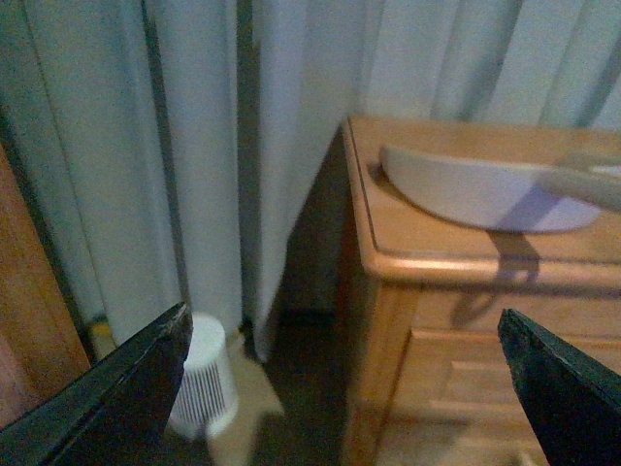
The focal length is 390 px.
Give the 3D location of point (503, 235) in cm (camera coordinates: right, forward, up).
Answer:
(17.4, 34.7, 0.3)

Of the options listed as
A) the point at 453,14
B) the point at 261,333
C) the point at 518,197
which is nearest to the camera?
the point at 518,197

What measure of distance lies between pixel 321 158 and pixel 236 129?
0.163m

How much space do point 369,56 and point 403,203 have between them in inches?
13.03

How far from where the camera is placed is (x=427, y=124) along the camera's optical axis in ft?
2.054

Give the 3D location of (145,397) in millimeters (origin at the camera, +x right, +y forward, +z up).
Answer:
(-34, 79, -33)

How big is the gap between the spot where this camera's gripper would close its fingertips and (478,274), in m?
0.257

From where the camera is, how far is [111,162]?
60.2cm

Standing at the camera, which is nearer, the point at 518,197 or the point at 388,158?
the point at 518,197

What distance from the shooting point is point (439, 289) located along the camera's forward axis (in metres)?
0.340

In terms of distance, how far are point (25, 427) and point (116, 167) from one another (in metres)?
0.625

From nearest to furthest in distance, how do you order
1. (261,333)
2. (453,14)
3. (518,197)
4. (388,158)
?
(518,197)
(388,158)
(453,14)
(261,333)

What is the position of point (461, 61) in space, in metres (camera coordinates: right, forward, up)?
(0.237, 0.603, 0.277)

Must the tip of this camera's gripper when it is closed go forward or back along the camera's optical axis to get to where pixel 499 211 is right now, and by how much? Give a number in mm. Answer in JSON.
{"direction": "forward", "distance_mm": 237}

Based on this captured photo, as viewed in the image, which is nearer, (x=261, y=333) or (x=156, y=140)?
(x=156, y=140)

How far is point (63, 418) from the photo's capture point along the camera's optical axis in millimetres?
63

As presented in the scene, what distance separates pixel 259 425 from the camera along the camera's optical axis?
2.388ft

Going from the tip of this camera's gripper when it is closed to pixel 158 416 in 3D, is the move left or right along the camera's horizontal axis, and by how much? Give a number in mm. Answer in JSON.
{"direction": "left", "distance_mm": 42}

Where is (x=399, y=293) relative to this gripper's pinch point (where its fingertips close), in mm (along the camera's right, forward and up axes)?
(71, 243, -28)

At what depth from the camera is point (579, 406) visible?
0.075 m

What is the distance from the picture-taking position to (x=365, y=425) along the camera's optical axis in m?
0.462

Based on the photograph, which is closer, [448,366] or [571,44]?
[448,366]

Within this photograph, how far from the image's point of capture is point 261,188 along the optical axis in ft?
2.068

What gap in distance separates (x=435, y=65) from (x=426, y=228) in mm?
379

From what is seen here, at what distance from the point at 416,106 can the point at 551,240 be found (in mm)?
379

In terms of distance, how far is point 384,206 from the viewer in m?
0.388

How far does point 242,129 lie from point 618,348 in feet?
1.816
